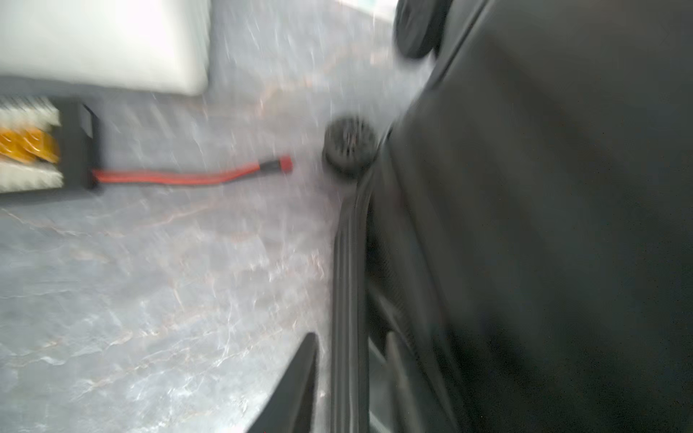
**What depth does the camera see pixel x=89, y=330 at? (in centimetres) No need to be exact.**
About 17 centimetres

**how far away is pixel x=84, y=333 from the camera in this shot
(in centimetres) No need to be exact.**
About 17 centimetres

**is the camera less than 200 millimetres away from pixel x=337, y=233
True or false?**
False

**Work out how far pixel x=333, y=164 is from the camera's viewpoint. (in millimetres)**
About 234 millimetres

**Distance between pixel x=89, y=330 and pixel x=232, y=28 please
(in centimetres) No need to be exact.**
About 28 centimetres

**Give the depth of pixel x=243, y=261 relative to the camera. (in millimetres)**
About 215 millimetres

